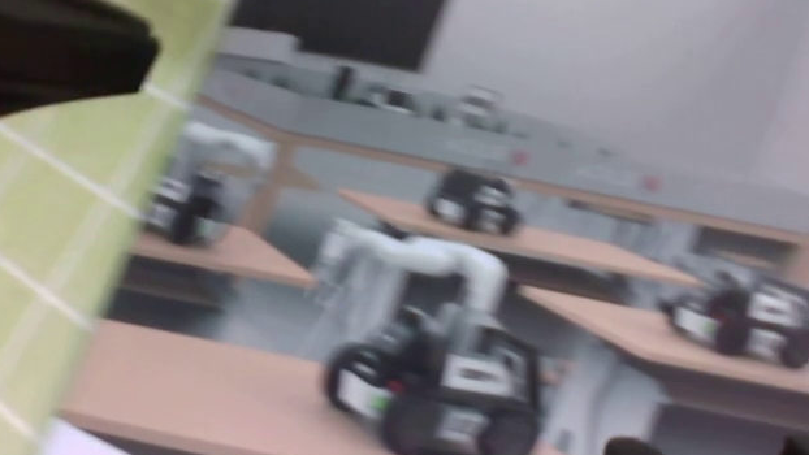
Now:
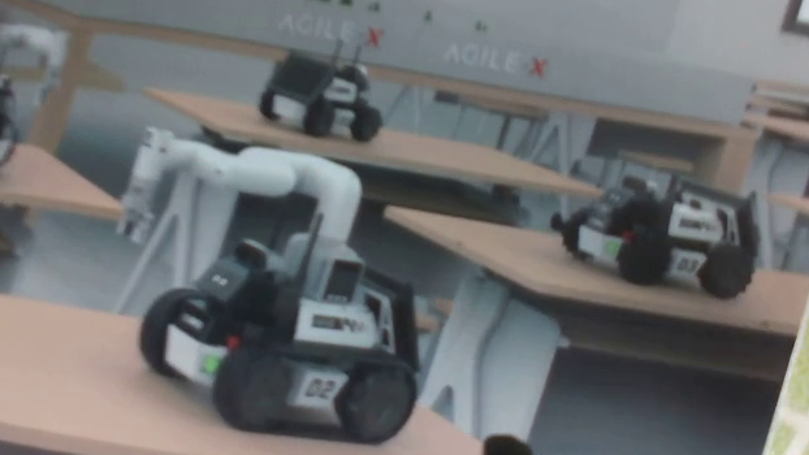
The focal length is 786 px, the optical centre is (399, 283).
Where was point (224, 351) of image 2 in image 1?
[389, 393]
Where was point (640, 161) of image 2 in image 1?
[731, 259]
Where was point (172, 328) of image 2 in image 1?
[345, 372]
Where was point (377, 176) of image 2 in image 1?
[517, 262]
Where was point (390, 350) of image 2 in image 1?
[521, 398]
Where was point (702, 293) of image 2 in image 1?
[776, 364]
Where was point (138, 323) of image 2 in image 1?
[318, 366]
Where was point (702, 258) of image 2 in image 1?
[777, 336]
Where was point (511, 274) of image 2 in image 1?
[623, 343]
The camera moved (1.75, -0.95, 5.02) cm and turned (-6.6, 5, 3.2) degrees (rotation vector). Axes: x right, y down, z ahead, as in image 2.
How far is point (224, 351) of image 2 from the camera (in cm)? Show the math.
Same point in image 1: (389, 393)
Lens distortion: small
Corrected for the turn = (389, 393) rotated by (6.6, -5, -3.2) degrees = (324, 304)
Parallax in x = 324 - 224 = 100 px
Pixels from centre = 324 - 399 = -75 px
Depth = (focal length * move right - pixels from centre * move ahead) / parallax = (786 * 1.75 - (-75) * 5.02) / 100 = (1375.5 - (-376.5)) / 100 = 1752 / 100 = 17.5 cm
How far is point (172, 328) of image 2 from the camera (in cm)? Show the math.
Same point in image 1: (345, 372)
Lens distortion: small
Corrected for the turn = (345, 372) rotated by (6.6, -5, -3.2) degrees = (279, 286)
Parallax in x = 279 - 172 = 107 px
Pixels from centre = 279 - 399 = -120 px
Depth = (focal length * move right - pixels from centre * move ahead) / parallax = (786 * 1.75 - (-120) * 5.02) / 107 = (1375.5 - (-602.4)) / 107 = 1977.9 / 107 = 18.5 cm
